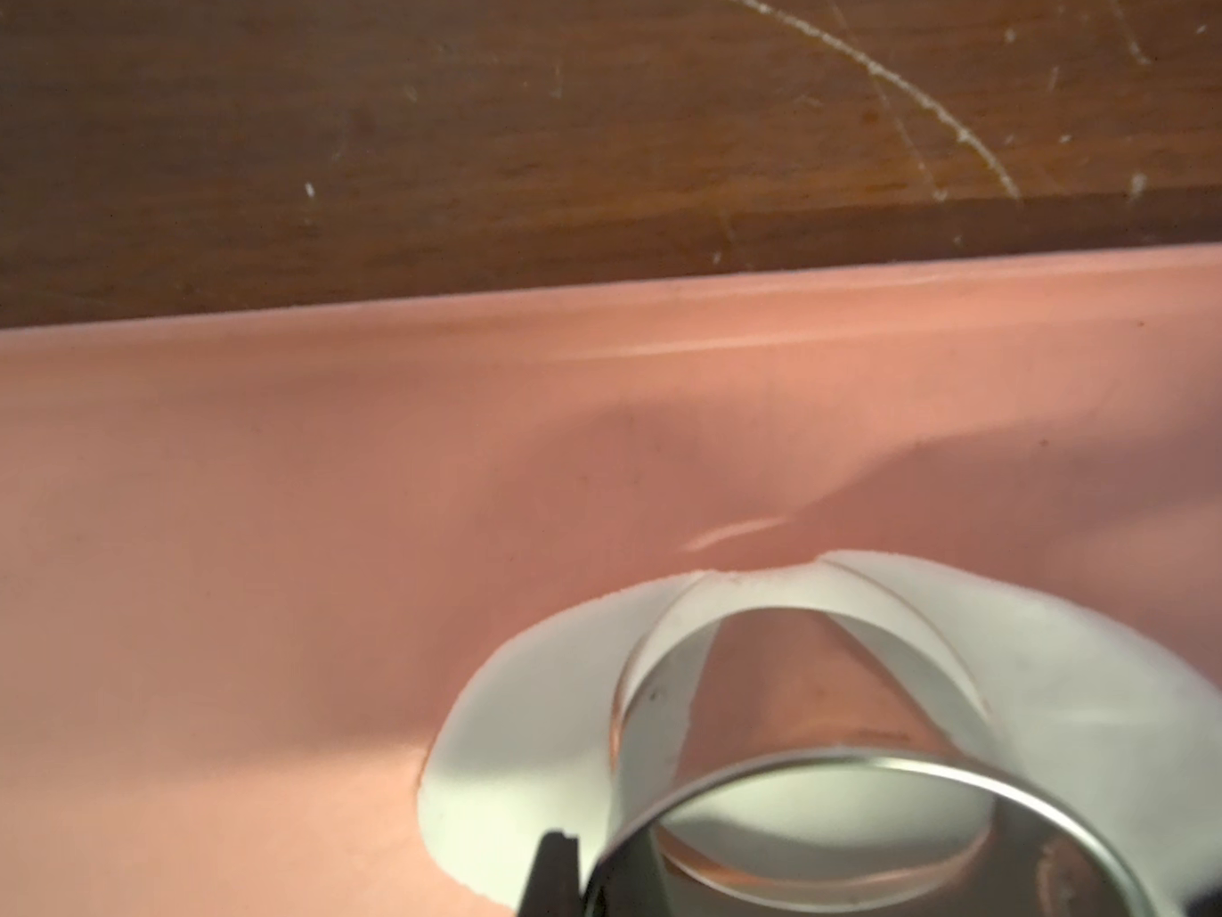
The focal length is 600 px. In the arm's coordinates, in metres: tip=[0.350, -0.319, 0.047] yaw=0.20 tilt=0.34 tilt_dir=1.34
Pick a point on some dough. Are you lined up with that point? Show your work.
Dough: pixel (517, 735)
Going straight down, the gripper lands at: (543, 751)
Gap right in the picture ≈ -0.005 m
Gap up in the picture ≈ 0.003 m
Picture right, in the arm's axes = (cos(yaw), sin(yaw)) = (cos(0.20), sin(0.20)) = (0.980, 0.199)
Picture up, in the arm's axes = (-sin(yaw), cos(yaw)) = (-0.199, 0.980)
Move = gap right × picture right + gap up × picture up = -0.005 × (0.980, 0.199) + 0.003 × (-0.199, 0.980) = (-0.005, 0.002) m
New position = tip + move = (0.350, -0.319) + (-0.005, 0.002) = (0.345, -0.317) m
Distance to move = √((-0.005)² + 0.002²) = 0.005 m
Lined up (within 0.02 m)? 0.005 < 0.02, so yes
